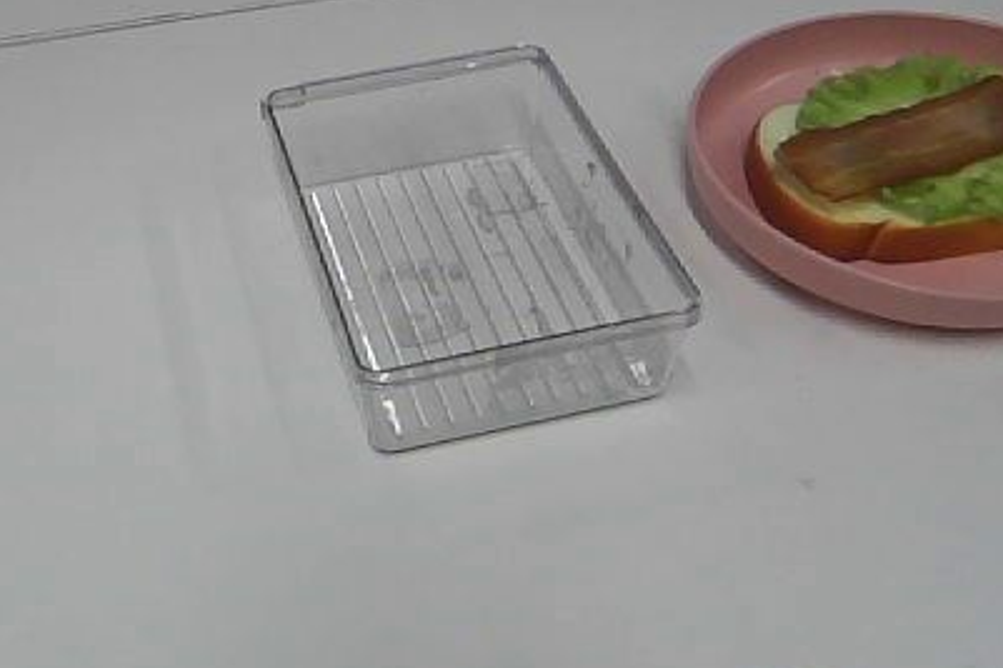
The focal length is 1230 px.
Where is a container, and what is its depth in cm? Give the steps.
Position in the image: (506, 291)
Edge pixels: (326, 286), (632, 190)
Size in pixels = √((632 − 326)² + (286 − 190)²) = 321 px
Actual size ≈ 13.6 cm
Depth = focal length × actual size / size in pixels = 1230 × 13.6 / 321 = 52.1 cm
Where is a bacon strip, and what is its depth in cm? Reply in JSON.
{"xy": [984, 118], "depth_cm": 55.2}
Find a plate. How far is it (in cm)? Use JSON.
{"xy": [994, 291], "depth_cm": 52.0}
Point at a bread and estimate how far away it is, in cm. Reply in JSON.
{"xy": [856, 228], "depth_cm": 52.6}
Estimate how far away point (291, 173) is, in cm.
51.9
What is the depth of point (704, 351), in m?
0.51
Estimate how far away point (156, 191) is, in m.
0.59
